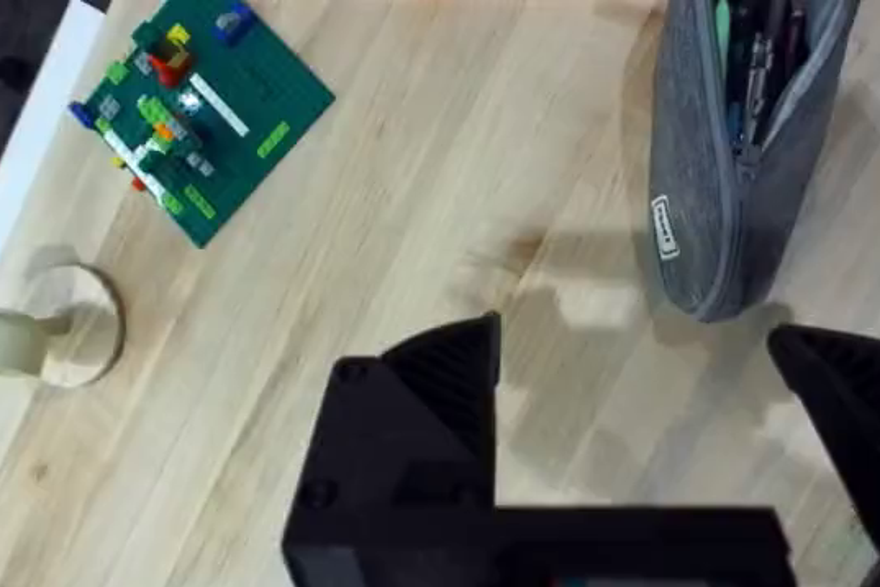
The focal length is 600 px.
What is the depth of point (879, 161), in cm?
37.9
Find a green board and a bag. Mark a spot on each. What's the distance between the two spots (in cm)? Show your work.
Green board: pixel (197, 113), depth ~ 46.6 cm
Bag: pixel (728, 181), depth ~ 30.6 cm
Gap across the image ~ 36.4 cm
Depth gap = 46.6 - 30.6 = 16.0 cm
Total distance = sqrt(gap across the image**2 + depth gap**2) = sqrt(36.4**2 + 16.0**2) = 39.8 cm
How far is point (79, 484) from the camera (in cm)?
49.8
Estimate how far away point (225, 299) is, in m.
0.470
